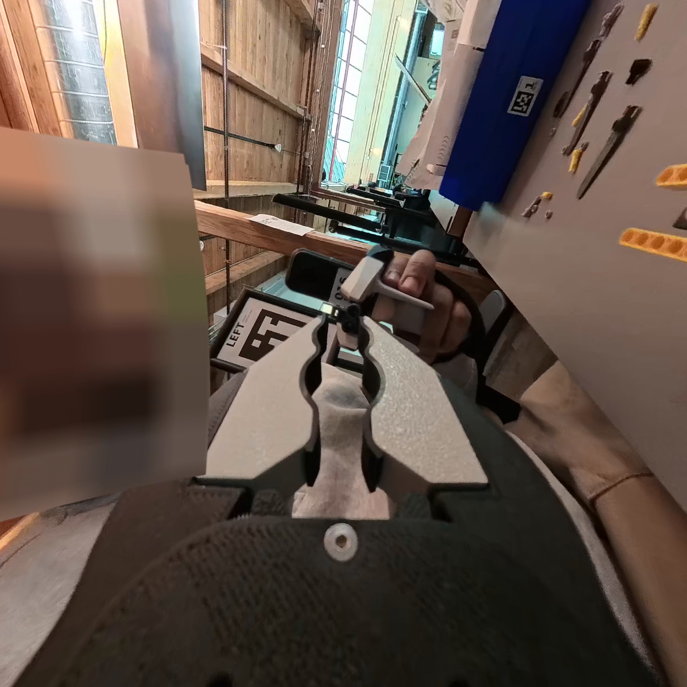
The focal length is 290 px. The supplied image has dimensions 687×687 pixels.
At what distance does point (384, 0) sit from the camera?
4.74m

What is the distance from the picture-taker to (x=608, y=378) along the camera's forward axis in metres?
0.17

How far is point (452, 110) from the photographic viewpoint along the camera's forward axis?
425mm

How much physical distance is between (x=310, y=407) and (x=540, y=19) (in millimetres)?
567

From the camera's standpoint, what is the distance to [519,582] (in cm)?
4.5

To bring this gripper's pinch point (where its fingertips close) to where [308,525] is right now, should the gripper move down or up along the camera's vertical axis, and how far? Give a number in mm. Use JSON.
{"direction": "down", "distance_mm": 47}

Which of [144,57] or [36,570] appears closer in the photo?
[36,570]

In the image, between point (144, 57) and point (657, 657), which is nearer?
point (657, 657)

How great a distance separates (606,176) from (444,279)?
0.14 meters

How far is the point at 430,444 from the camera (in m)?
0.07

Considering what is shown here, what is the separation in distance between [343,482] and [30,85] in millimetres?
2831

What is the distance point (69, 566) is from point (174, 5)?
2951mm

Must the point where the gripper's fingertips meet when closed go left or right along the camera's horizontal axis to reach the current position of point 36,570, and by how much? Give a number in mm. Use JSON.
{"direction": "left", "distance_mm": 217}

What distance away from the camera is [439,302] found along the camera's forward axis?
0.771 feet

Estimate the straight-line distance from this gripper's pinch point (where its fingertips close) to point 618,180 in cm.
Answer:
23.6

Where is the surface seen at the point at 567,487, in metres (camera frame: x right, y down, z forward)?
(0.143, 0.092, 0.184)

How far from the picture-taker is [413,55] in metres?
4.87

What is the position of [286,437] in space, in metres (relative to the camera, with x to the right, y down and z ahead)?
(-0.015, 0.024, 0.073)

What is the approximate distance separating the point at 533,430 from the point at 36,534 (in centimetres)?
40.9

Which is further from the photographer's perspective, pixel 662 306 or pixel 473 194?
pixel 473 194

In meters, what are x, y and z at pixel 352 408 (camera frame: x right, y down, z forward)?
(0.010, 0.071, 0.315)

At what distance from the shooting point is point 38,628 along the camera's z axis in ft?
0.58

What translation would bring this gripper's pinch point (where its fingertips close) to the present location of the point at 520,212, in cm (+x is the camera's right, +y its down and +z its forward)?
(23.2, -15.7, 22.5)

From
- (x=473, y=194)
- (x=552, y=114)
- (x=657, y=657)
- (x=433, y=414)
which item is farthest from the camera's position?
(x=473, y=194)

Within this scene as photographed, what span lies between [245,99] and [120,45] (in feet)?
8.91

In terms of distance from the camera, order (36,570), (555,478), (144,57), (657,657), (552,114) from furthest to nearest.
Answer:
(144,57) → (552,114) → (36,570) → (555,478) → (657,657)

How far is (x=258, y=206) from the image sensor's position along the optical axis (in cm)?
470.3
